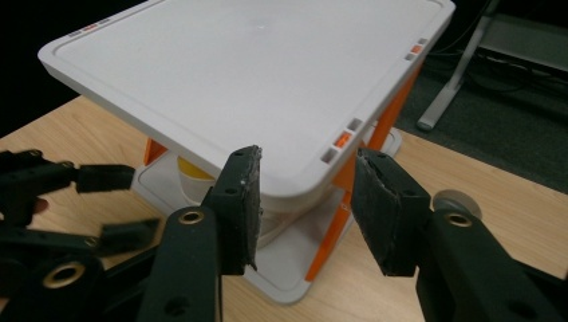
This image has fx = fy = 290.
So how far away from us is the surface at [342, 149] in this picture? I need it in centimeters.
14.2 cm

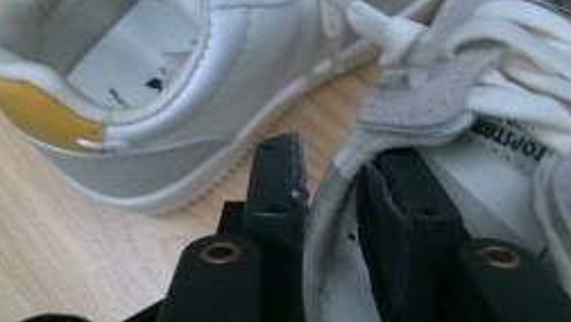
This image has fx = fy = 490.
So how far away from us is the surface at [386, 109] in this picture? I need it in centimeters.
8.1 cm

